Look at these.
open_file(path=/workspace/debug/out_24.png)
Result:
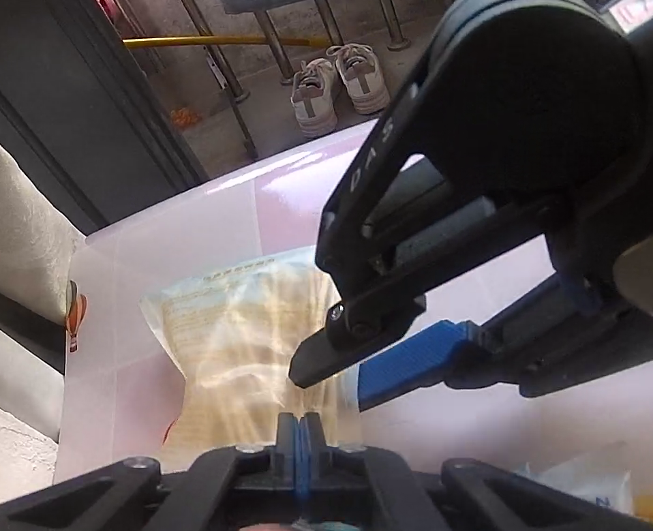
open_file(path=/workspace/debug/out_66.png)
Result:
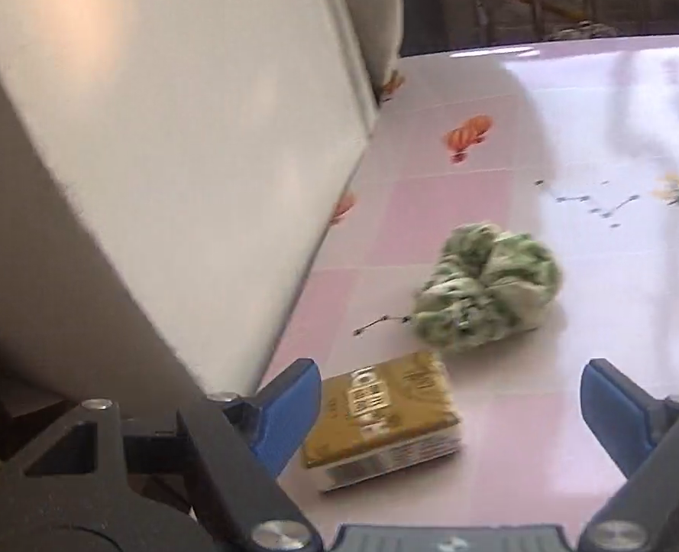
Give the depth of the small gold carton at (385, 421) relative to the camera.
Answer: 0.259 m
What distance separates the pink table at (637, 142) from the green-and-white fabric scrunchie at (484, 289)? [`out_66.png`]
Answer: 0.203 m
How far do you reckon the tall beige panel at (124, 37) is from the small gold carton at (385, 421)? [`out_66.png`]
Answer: 0.224 m
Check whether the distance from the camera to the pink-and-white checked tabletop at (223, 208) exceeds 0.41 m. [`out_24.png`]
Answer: no
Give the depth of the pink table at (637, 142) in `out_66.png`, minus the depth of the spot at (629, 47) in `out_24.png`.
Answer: 0.321 m
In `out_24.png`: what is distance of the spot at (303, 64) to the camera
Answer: 1.147 m
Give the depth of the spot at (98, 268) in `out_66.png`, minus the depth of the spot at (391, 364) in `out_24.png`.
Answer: 0.097 m
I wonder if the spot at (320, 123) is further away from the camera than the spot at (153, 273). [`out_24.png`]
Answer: yes
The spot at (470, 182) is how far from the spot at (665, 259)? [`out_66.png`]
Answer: 0.167 m
